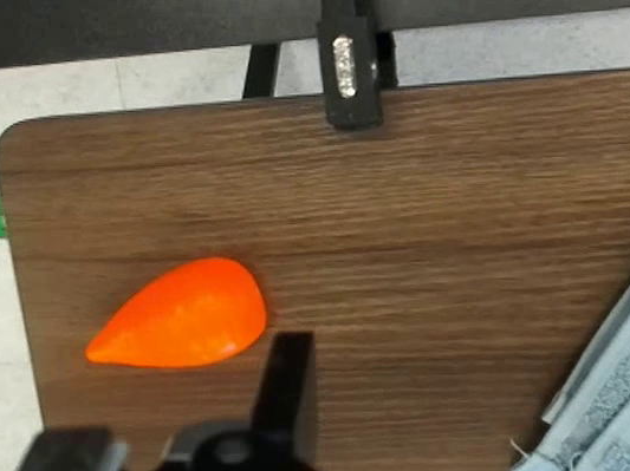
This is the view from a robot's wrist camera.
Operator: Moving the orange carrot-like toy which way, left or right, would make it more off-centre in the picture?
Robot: Left.
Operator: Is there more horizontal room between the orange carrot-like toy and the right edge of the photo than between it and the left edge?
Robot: Yes.
